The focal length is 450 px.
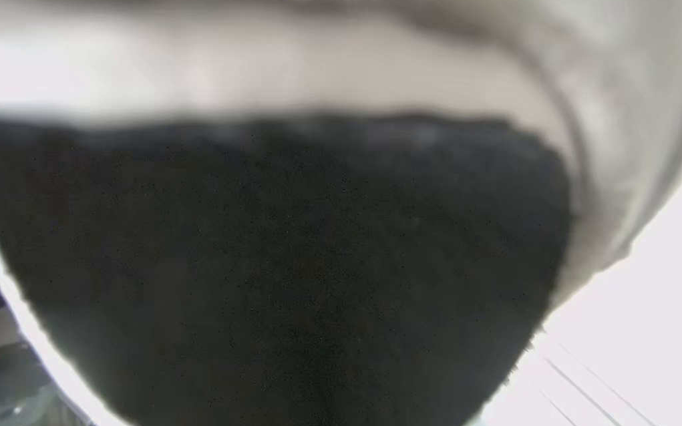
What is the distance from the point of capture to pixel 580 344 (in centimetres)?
22.4

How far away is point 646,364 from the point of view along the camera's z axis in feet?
0.635

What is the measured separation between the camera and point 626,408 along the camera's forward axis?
215 millimetres

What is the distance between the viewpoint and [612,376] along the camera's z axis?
0.214 meters

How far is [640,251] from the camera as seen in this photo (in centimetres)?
16.8

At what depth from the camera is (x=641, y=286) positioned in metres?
0.176

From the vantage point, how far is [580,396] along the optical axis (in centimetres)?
24.2

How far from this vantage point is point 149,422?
0.225 ft
